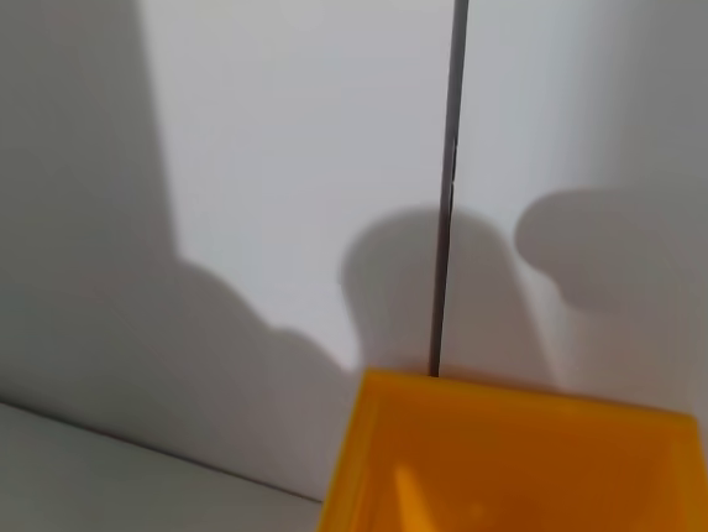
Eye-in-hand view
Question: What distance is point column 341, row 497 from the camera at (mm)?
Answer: roughly 309 mm

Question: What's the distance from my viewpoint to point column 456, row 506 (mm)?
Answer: roughly 373 mm

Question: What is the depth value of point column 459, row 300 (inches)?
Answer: roughly 12.7 in

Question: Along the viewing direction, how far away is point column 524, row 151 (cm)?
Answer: roughly 27.7 cm

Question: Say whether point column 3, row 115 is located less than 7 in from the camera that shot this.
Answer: no

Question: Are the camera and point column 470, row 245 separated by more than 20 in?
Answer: no

